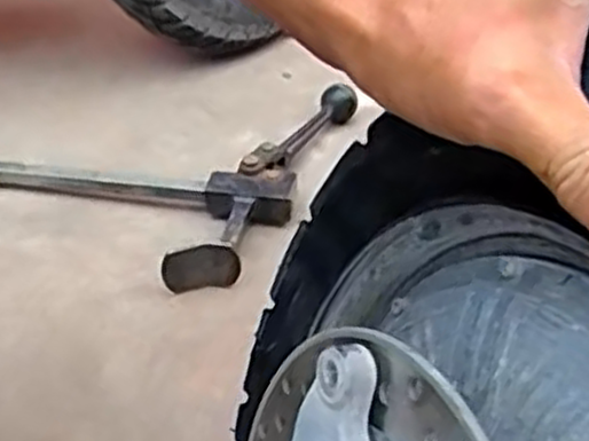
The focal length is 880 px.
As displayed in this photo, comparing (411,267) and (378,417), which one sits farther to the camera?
(411,267)

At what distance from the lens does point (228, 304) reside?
72.8cm

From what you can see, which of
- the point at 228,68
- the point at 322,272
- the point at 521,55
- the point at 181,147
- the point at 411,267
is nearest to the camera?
the point at 521,55

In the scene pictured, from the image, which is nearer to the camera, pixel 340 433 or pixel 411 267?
pixel 340 433

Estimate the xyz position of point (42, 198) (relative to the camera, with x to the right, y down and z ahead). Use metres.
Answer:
(-0.236, -0.020, 0.830)

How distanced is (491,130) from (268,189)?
0.560 m

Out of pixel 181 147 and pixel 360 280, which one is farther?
pixel 181 147

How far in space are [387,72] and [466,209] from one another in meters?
0.063

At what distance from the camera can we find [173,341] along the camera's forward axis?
2.321 ft

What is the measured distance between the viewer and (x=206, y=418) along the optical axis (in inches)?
24.70

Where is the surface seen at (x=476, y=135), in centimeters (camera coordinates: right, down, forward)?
(5.1, -2.4, 24.9)

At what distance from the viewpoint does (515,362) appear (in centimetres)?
28.0

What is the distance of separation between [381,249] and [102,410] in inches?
13.57

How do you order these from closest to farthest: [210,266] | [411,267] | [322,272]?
[411,267] < [322,272] < [210,266]

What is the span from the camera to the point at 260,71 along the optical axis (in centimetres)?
102.3

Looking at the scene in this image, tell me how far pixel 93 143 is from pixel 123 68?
0.142 metres

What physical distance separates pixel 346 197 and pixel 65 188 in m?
0.514

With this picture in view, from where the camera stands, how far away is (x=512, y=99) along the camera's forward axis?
0.784 ft

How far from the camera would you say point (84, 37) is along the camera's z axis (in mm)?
1107

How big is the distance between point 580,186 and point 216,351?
489 millimetres

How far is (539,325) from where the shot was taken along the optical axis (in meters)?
0.276

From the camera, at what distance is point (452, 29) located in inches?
9.90

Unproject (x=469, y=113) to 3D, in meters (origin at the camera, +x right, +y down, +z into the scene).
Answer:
(0.048, -0.029, 0.244)
